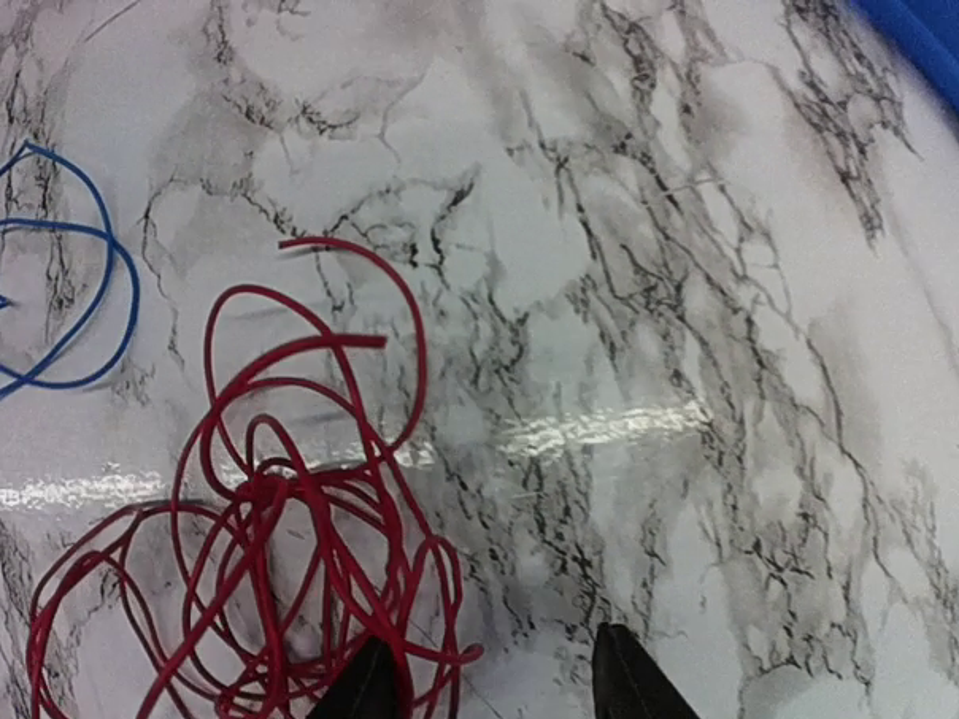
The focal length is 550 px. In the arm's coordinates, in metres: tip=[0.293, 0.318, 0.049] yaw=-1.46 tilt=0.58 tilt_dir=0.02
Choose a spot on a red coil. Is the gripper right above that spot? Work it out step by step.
Red coil: at (259, 697)
Spot straight below the gripper: (490, 598)
Offset right in the image ≈ -0.065 m
Offset up in the image ≈ -0.033 m
Image right, in the arm's axes = (cos(yaw), sin(yaw)) = (cos(-1.46), sin(-1.46)) = (0.111, -0.994)
Image up, in the arm's axes = (-sin(yaw), cos(yaw)) = (0.994, 0.111)
Move = offset right × image right + offset up × image up = -0.065 × (0.111, -0.994) + (-0.033) × (0.994, 0.111) = (-0.040, 0.061) m
Target = tip + move = (0.293, 0.318) + (-0.040, 0.061) = (0.253, 0.379) m
Distance to move = √((-0.040)² + 0.061²) = 0.073 m
Lined up (within 0.02 m)? 0.073 ≥ 0.02, so no
